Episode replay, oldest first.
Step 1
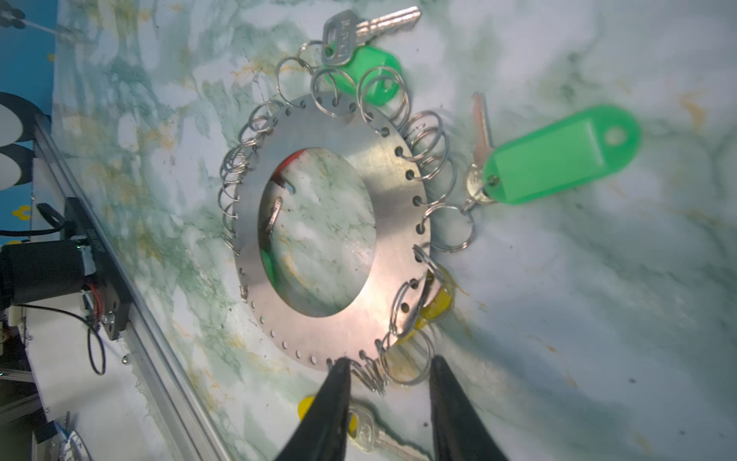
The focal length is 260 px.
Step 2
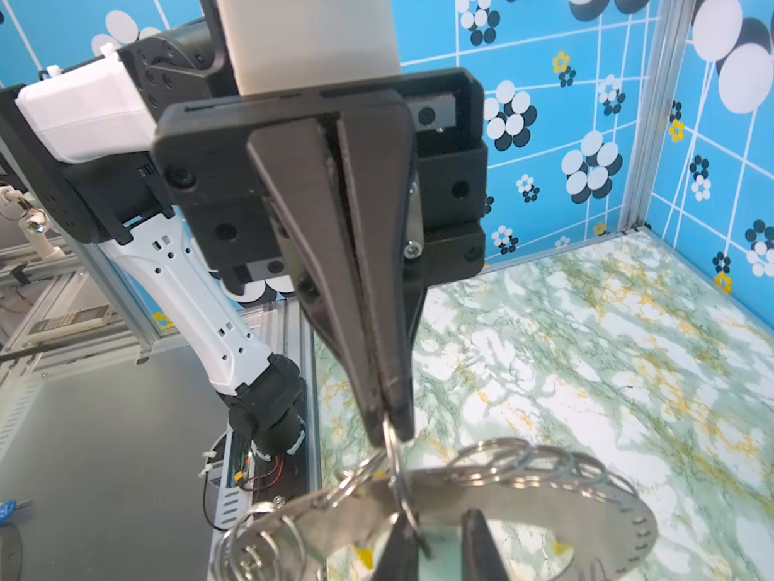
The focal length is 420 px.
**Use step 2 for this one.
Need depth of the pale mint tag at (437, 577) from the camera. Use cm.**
~7.1 cm.

